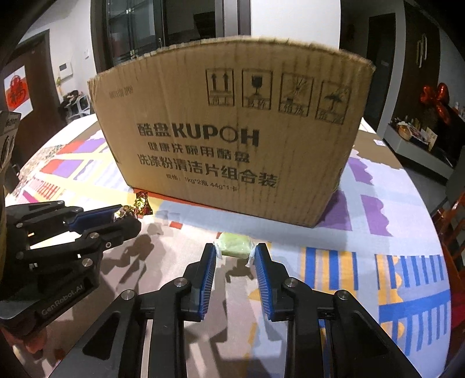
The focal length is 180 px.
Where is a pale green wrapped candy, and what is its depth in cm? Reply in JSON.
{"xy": [234, 245], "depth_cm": 12.3}
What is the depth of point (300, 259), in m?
0.143
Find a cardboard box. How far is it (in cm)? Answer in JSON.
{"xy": [232, 137], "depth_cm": 11.2}
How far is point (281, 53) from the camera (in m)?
0.064
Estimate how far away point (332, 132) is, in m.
0.088
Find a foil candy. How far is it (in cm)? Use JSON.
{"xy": [139, 205], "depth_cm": 14.3}
